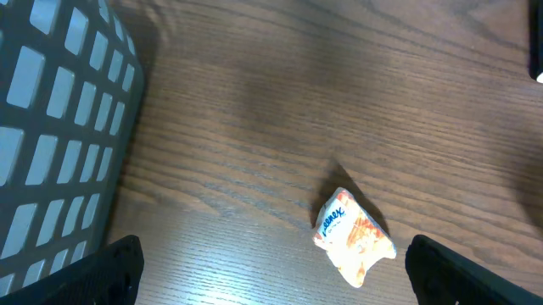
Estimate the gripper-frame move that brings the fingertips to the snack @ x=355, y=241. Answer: Right: 6.4cm, down: 8.5cm, forward: 9.2cm
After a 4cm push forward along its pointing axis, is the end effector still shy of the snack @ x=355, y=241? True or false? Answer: True
